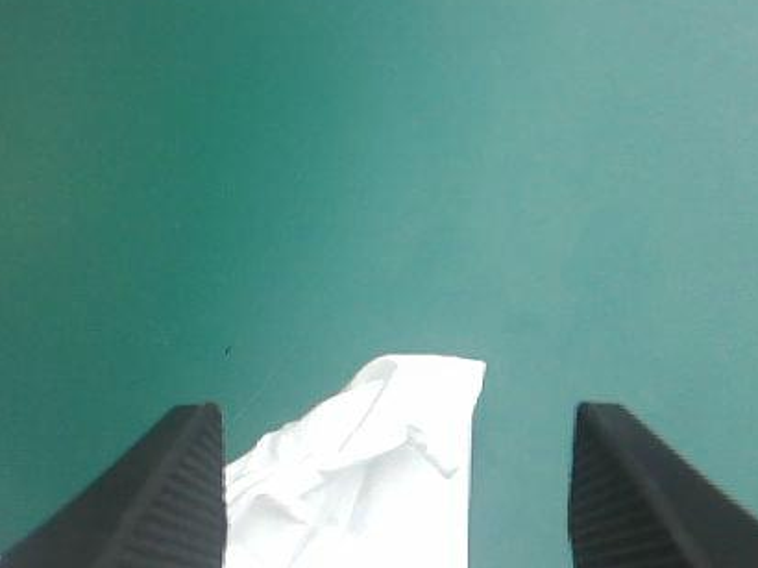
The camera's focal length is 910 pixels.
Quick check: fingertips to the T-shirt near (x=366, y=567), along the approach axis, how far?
14.7 cm from the fingertips.
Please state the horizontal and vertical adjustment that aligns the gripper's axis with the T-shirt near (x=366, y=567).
Move 0.6 cm to the left and 14.4 cm down.
